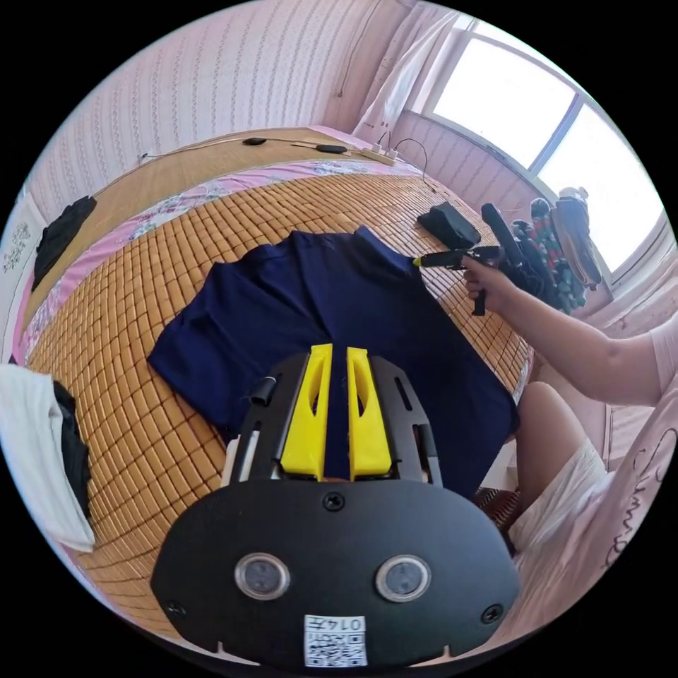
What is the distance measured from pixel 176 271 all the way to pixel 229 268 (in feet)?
0.47

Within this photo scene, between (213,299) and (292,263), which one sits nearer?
(213,299)

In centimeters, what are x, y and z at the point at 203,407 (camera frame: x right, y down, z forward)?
(-20.8, 9.2, 25.1)

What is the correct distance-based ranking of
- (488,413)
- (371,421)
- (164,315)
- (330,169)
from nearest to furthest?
(371,421) < (164,315) < (488,413) < (330,169)

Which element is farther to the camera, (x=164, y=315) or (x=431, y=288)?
(x=431, y=288)

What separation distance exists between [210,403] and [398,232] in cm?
66.2

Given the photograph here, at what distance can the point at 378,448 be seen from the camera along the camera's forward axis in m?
0.07

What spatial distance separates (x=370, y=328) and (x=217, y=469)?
14.08 inches

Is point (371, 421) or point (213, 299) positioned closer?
point (371, 421)

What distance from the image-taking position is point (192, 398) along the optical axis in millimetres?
251

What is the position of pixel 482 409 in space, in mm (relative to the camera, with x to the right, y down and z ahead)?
(322, 141, 371)

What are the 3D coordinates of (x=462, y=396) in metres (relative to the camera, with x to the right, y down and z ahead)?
(0.260, 0.106, 0.373)

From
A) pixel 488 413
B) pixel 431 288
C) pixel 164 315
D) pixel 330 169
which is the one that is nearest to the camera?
pixel 164 315

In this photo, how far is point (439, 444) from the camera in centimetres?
32.1

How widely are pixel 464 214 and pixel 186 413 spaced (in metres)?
1.38

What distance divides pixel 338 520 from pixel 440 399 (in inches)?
14.91

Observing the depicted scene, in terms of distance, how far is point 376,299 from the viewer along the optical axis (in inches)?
16.09

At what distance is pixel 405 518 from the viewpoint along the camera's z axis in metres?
0.04

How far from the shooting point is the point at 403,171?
2.938 feet

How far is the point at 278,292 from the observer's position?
362mm

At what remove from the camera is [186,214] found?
1.343 ft

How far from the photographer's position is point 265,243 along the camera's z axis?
0.41m

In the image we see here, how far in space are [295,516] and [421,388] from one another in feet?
1.18
